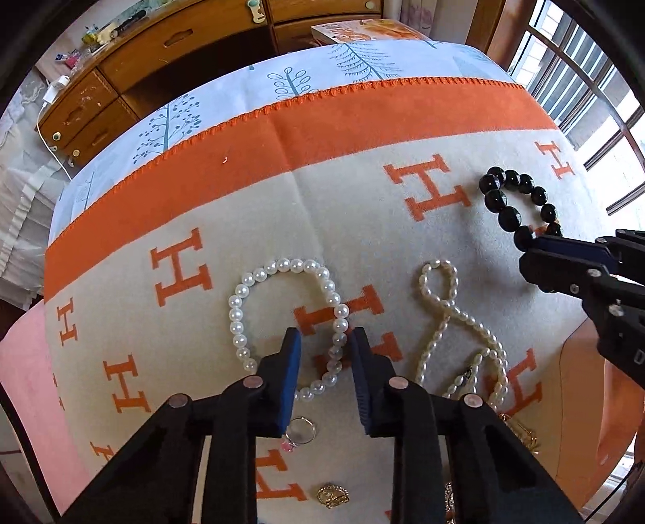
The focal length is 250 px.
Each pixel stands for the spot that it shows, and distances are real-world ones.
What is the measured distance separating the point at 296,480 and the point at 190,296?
0.440ft

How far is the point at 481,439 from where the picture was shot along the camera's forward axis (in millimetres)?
48

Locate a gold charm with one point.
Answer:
(333,495)

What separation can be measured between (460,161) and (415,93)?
0.268ft

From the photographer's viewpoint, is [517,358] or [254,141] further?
[254,141]

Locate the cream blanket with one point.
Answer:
(226, 210)

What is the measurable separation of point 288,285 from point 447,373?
0.343 ft

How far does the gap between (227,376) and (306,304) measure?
2.50 inches

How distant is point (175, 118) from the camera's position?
18.4cm

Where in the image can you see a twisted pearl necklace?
(442, 306)

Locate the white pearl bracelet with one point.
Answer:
[238, 318]

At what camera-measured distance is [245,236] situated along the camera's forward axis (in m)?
0.146

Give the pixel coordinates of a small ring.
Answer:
(300, 433)

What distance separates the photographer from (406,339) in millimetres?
126

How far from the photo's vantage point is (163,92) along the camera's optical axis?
54.0 centimetres

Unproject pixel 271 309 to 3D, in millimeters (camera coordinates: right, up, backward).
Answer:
(-27, -20, -136)

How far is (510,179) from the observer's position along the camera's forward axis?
0.134m

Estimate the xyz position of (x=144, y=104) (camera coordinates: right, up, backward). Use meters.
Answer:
(-0.586, 0.564, -0.518)

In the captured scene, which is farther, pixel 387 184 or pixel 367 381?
pixel 387 184

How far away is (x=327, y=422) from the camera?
12.0 centimetres

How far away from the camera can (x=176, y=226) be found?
0.500 ft
